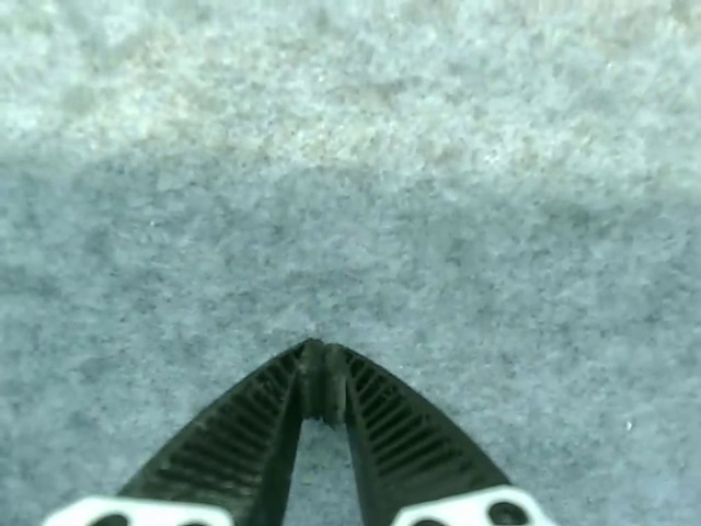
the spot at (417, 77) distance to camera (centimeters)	11.4
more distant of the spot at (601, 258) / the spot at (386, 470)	spot at (601, 258)
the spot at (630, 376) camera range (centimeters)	12.6
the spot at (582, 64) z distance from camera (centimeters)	11.4
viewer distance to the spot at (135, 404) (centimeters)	12.7
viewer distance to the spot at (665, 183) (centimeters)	11.8
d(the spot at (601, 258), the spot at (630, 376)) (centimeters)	3.2
